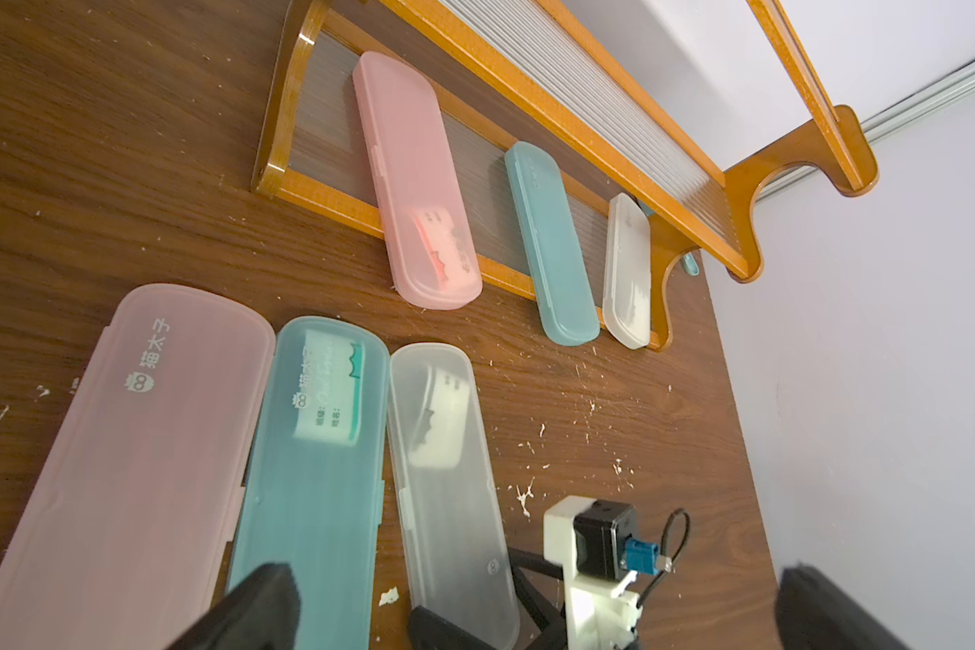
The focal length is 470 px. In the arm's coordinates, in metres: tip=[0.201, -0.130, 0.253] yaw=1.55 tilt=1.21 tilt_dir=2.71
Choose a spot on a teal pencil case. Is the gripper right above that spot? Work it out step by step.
Teal pencil case: at (312, 504)
Going straight down, the gripper lands at: (205, 604)
Gap right in the picture ~ 0.033 m
Gap up in the picture ~ 0.047 m
Picture right, in the arm's axes = (cos(yaw), sin(yaw)) = (cos(1.55), sin(1.55)) = (0.021, 1.000)
Picture up, in the arm's axes = (-sin(yaw), cos(yaw)) = (-1.000, 0.021)
Move = gap right * picture right + gap up * picture up = 0.033 * (0.021, 1.000) + 0.047 * (-1.000, 0.021) = (-0.046, 0.034) m
Target = tip + move = (0.201, -0.130) + (-0.046, 0.034) = (0.155, -0.096) m
Distance to move = sqrt((-0.046)**2 + 0.034**2) = 0.057 m
Lined up (within 0.02 m)? 0.057 >= 0.02, so no
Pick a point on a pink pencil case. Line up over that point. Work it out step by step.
Pink pencil case: at (104, 579)
Going straight down, the gripper lands at: (205, 604)
Gap right in the picture ~ -0.045 m
Gap up in the picture ~ 0.008 m
Picture right, in the arm's axes = (cos(yaw), sin(yaw)) = (cos(1.55), sin(1.55)) = (0.021, 1.000)
Picture up, in the arm's axes = (-sin(yaw), cos(yaw)) = (-1.000, 0.021)
Move = gap right * picture right + gap up * picture up = -0.045 * (0.021, 1.000) + 0.008 * (-1.000, 0.021) = (-0.009, -0.045) m
Target = tip + move = (0.201, -0.130) + (-0.009, -0.045) = (0.192, -0.175) m
Distance to move = sqrt((-0.009)**2 + (-0.045)**2) = 0.046 m
Lined up already (within 0.02 m)? 0.046 >= 0.02, so no
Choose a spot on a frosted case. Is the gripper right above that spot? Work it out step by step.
Frosted case: at (456, 554)
Going straight down, the gripper lands at: (205, 604)
Gap right in the picture ~ 0.137 m
Gap up in the picture ~ 0.031 m
Picture right, in the arm's axes = (cos(yaw), sin(yaw)) = (cos(1.55), sin(1.55)) = (0.021, 1.000)
Picture up, in the arm's axes = (-sin(yaw), cos(yaw)) = (-1.000, 0.021)
Move = gap right * picture right + gap up * picture up = 0.137 * (0.021, 1.000) + 0.031 * (-1.000, 0.021) = (-0.028, 0.138) m
Target = tip + move = (0.201, -0.130) + (-0.028, 0.138) = (0.173, 0.008) m
Distance to move = sqrt((-0.028)**2 + 0.138**2) = 0.141 m
Lined up (within 0.02 m)? 0.141 >= 0.02, so no
